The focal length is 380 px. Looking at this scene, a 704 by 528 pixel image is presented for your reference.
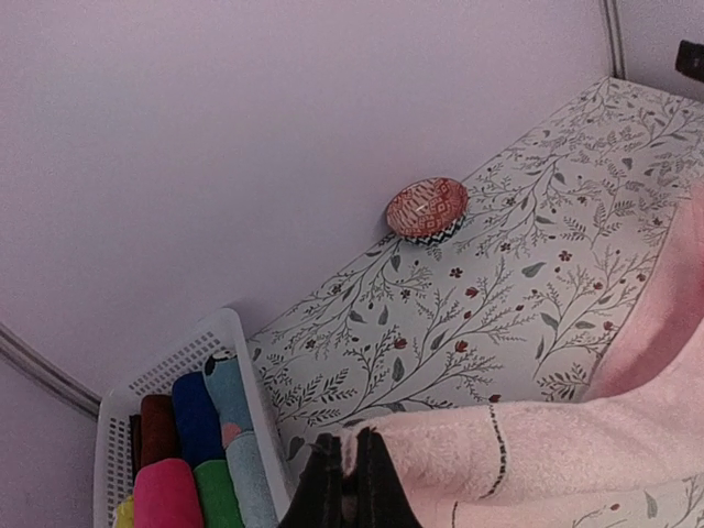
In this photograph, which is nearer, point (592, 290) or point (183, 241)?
point (592, 290)

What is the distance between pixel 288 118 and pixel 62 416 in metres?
0.531

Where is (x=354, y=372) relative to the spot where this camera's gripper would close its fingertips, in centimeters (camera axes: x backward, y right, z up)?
(-33.9, 0.7, -8.3)

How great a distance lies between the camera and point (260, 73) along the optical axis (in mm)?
388

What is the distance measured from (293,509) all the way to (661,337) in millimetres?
399

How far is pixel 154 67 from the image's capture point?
33.4 cm

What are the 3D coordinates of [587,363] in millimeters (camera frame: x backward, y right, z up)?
(-312, 238, -104)

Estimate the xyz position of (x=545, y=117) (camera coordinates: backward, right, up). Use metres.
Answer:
(-0.603, 0.368, 0.265)

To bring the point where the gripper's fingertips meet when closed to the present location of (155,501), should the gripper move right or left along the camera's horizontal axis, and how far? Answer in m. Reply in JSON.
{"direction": "left", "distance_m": 0.186}

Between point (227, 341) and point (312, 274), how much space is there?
16.1 centimetres

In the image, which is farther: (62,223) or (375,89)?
(375,89)

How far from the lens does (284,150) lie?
0.446 metres

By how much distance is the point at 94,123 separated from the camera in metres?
0.331

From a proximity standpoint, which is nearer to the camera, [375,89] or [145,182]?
[145,182]

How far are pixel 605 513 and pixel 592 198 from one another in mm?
394

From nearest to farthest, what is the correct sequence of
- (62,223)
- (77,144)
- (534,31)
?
1. (77,144)
2. (62,223)
3. (534,31)

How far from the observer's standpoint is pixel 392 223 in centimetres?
51.4

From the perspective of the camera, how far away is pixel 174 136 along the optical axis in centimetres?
38.1

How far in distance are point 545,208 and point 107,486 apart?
26.79 inches

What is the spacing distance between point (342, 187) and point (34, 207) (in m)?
0.403

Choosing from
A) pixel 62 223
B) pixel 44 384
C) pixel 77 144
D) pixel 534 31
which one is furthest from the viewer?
pixel 534 31

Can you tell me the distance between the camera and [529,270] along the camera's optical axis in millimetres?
418

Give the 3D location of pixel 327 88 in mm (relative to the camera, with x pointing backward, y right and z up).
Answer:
(-430, -26, 210)

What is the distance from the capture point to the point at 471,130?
1.804ft

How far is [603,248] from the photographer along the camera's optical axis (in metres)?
0.386

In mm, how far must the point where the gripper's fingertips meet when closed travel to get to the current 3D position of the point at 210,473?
329

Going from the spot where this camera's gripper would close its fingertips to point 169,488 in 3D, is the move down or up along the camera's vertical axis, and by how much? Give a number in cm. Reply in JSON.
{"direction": "down", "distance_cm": 17.4}
